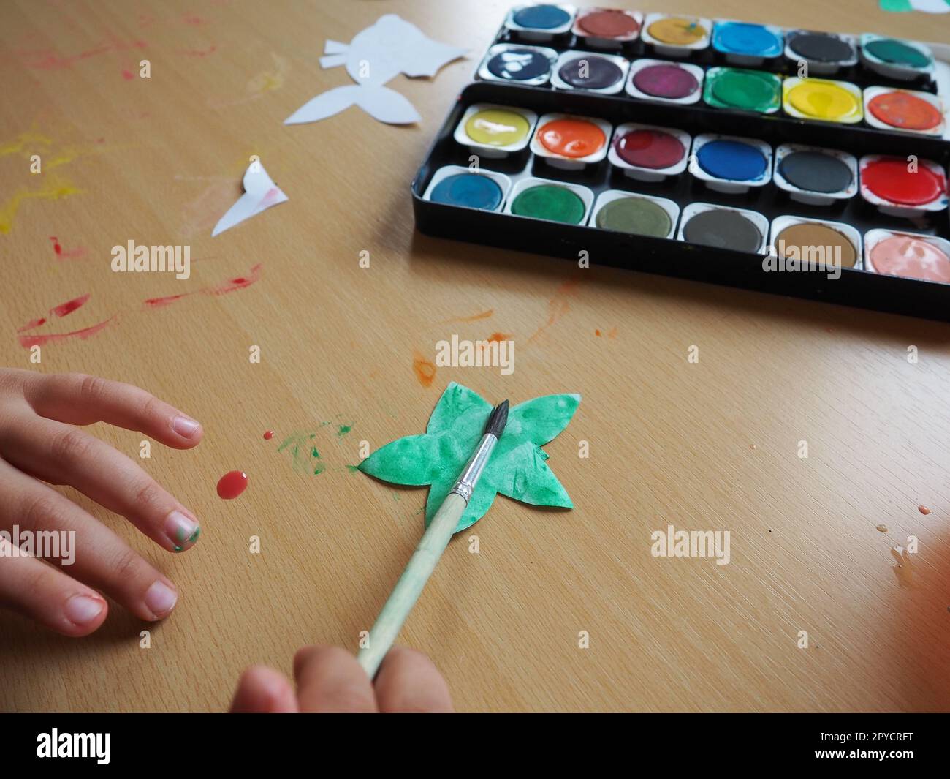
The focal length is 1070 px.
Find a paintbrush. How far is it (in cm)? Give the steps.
Position in the image: (430, 548)
Opposite edges: (364, 668), (506, 401)
Span in the image = √((506 - 364)² + (668 - 401)²) = 302 px
Actual span ≈ 8.0 cm
Depth = focal length · actual span / span in the image = 1070 · 8.0 / 302 = 28.3 cm
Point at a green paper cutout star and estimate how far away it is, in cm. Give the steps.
Position in the image: (462, 440)
Opposite edges: (360, 467), (569, 421)
Span in the image = √((569 - 360)² + (467 - 421)²) = 214 px
Actual span ≈ 6.5 cm
Depth = focal length · actual span / span in the image = 1070 · 6.5 / 214 = 32.5 cm
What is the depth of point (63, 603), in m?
0.278
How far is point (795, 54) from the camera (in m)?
0.439
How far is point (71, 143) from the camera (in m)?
0.429
